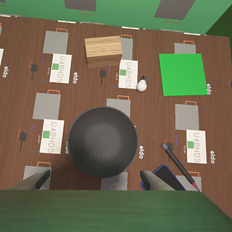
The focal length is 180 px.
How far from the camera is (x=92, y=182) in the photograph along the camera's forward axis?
0.382 meters

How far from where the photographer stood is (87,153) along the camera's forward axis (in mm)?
388

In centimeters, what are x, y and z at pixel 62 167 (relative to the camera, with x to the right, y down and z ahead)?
(-11.4, 10.8, 38.2)

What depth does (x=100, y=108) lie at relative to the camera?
1.246ft

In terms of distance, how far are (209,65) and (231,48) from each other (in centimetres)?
140.5

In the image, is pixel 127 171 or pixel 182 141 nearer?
pixel 127 171

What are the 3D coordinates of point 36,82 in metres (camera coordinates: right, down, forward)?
(-0.185, -0.076, 0.413)

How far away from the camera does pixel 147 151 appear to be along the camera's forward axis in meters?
0.409

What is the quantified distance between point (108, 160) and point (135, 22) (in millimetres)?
452

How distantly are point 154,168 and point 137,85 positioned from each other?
7.46 inches

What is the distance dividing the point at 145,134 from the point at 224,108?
0.206 m

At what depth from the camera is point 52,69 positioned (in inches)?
16.68

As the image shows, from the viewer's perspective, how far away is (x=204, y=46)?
481 millimetres

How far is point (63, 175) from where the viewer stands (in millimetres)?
379

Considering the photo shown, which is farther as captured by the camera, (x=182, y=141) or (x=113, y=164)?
(x=182, y=141)

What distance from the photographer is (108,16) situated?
0.569m
